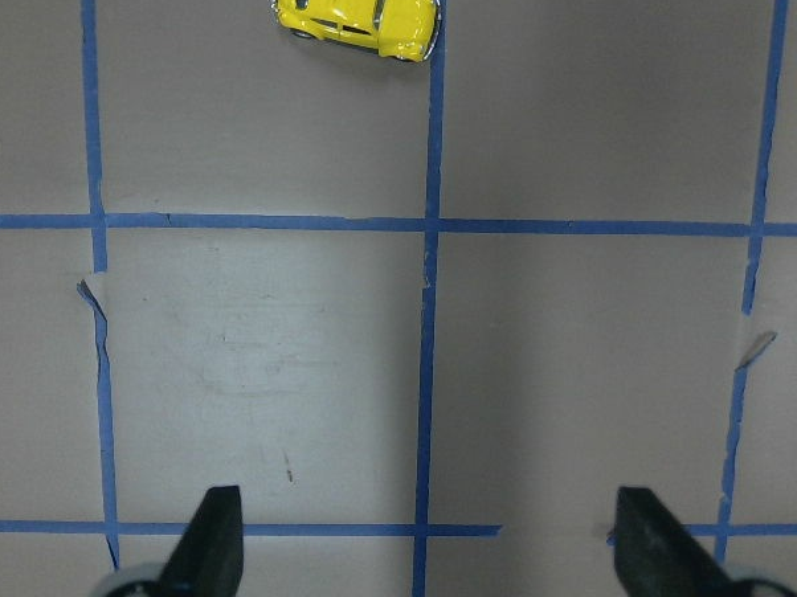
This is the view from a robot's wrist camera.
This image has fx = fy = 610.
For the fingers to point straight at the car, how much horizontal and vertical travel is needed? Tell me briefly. That's 4.5cm to the left and 21.4cm up.
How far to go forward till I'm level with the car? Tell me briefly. Estimated 26.3cm.
